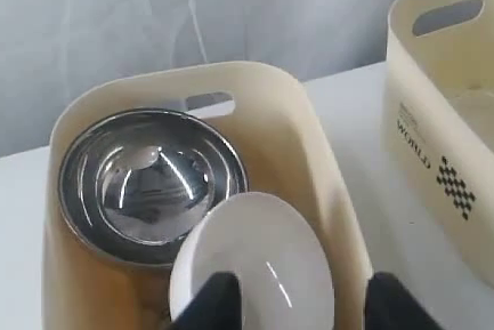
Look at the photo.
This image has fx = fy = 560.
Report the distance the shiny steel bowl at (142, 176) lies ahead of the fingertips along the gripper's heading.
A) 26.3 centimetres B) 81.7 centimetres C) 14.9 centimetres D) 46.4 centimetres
A)
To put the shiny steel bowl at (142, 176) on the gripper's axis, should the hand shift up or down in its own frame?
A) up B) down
B)
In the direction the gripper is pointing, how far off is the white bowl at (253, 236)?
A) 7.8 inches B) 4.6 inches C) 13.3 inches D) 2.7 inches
A)
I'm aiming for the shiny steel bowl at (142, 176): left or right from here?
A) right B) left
B)
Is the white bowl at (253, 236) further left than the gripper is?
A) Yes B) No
A)
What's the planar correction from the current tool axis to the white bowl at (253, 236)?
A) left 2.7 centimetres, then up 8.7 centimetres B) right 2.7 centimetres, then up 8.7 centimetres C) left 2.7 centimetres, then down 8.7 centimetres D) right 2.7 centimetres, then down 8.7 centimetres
C)
